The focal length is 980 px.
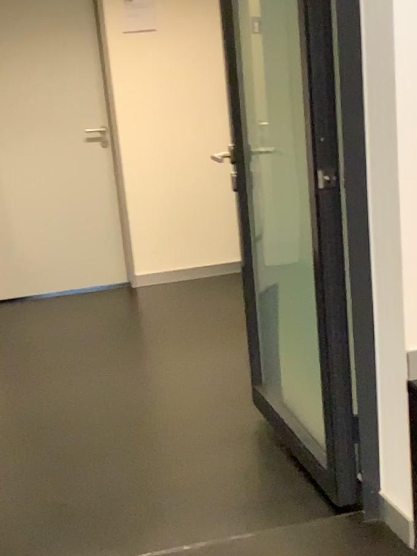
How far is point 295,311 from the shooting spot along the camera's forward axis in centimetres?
343

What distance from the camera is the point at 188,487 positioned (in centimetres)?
325

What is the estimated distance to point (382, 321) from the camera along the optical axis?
2.62m

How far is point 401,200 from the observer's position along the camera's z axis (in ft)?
8.01

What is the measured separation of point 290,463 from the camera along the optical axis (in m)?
3.35

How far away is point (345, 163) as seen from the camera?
2646 millimetres

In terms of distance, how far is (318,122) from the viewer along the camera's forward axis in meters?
2.72
